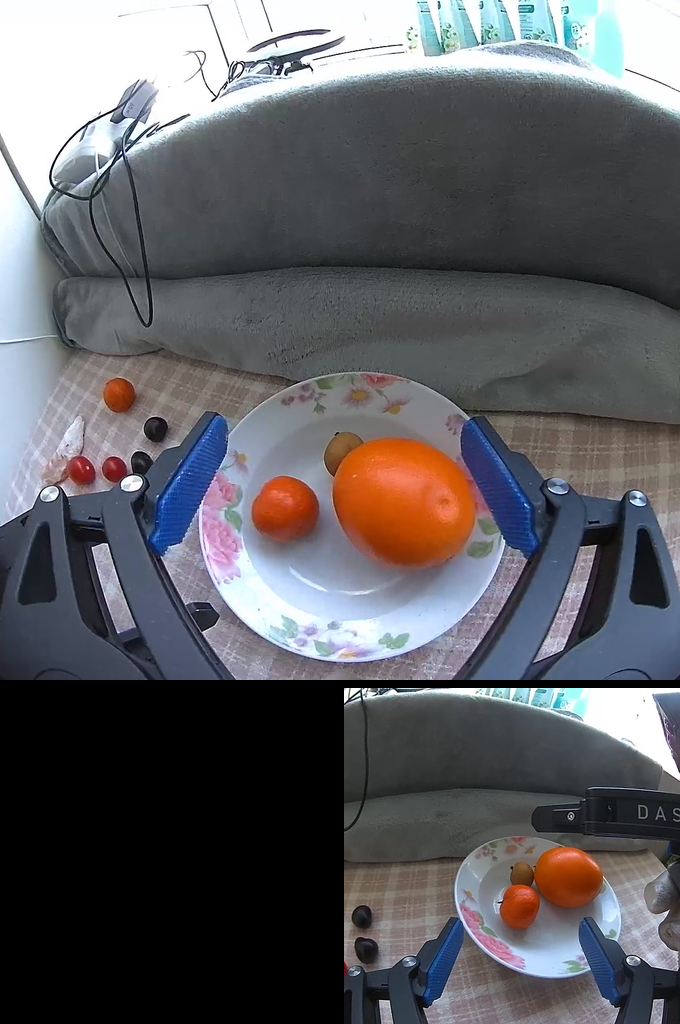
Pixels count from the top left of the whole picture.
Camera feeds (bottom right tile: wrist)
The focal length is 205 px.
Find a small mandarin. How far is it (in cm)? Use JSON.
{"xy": [519, 907], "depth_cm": 17.5}
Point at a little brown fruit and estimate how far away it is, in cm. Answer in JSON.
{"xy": [522, 873], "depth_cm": 22.1}
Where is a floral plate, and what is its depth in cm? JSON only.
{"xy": [542, 962], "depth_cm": 15.8}
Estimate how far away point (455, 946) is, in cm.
9.5
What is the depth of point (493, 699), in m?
0.18
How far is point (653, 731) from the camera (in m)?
1.03
